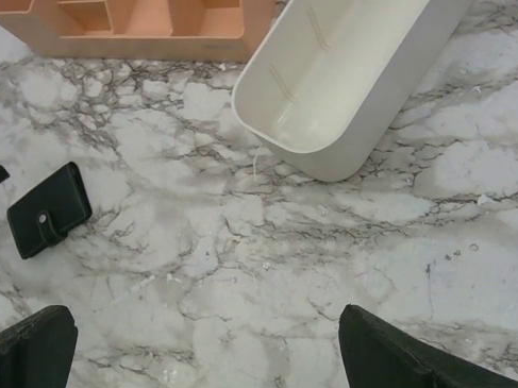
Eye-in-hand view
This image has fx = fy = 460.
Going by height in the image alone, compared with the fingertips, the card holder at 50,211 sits higher.
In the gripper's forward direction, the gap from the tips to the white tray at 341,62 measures 32.2 cm.
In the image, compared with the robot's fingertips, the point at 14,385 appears lower.
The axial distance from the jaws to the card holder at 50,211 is 29.6 cm.
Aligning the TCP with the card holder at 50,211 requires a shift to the left.
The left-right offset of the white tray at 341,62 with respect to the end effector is 11.6 cm right.
